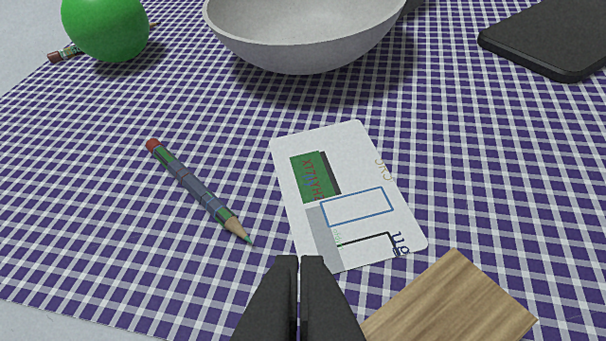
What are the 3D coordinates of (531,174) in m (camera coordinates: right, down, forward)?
(0.108, 0.002, 0.159)

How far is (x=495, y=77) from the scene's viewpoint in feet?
0.687

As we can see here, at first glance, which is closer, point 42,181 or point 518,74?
point 42,181

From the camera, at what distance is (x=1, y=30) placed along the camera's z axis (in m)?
0.333

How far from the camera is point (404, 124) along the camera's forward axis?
0.189 m

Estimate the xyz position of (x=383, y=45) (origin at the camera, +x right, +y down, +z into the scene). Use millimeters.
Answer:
(59, -91, 246)

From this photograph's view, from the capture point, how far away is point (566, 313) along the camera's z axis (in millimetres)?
118

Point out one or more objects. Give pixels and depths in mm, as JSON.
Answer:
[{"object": "ball", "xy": [106, 27], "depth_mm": 228}, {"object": "phone", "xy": [552, 39], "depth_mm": 216}, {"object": "card", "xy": [343, 198], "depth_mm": 159}, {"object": "bowl", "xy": [300, 27], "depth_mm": 267}, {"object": "pencil", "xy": [197, 188], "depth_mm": 162}]

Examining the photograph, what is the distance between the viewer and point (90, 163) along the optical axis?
192 millimetres

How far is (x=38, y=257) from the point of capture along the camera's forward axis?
154 mm

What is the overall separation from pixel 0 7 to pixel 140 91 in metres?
0.295

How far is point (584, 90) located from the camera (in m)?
0.194

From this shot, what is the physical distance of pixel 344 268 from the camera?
0.446 feet

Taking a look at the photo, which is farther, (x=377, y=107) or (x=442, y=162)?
(x=377, y=107)

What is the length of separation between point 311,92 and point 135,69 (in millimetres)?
142

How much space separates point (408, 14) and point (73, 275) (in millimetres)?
283

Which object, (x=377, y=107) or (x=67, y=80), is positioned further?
(x=67, y=80)

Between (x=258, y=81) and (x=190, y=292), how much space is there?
0.145 m
